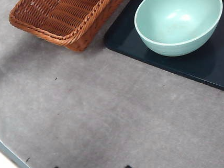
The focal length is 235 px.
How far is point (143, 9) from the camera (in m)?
0.370
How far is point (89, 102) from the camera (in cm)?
39.9
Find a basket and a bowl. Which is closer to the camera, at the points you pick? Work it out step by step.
Basket: pixel (66, 16), depth ≈ 50.0 cm
Bowl: pixel (178, 21), depth ≈ 39.2 cm
Depths: 39.2 < 50.0
Answer: bowl
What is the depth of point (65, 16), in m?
0.502
